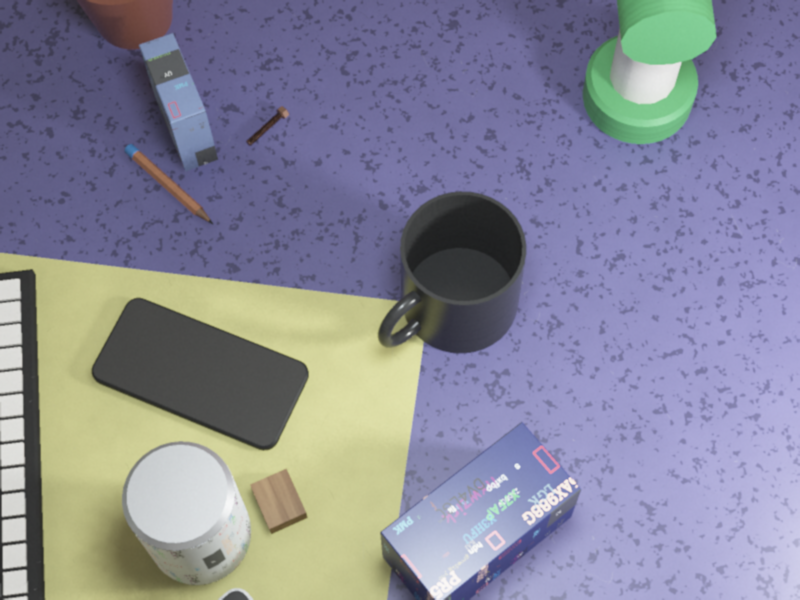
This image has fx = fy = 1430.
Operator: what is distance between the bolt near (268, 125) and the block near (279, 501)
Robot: ~0.319 m
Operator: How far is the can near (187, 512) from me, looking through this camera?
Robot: I'd estimate 0.929 m.
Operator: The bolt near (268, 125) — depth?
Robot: The depth is 1.165 m.
